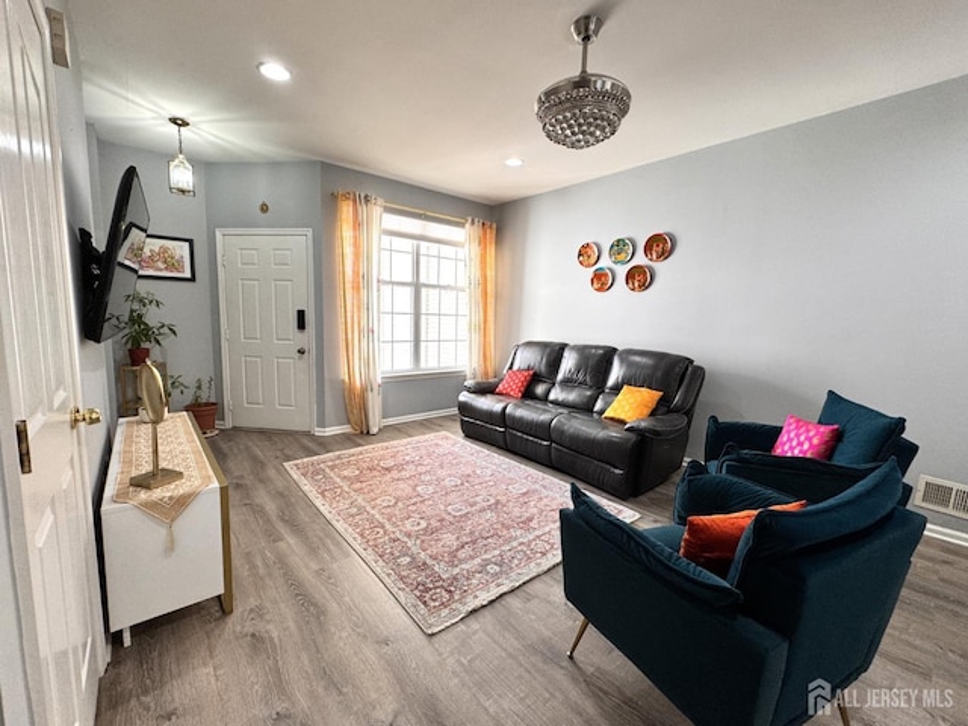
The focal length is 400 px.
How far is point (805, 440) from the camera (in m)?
2.13
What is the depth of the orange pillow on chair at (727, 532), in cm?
116.8
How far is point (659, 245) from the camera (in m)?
3.69
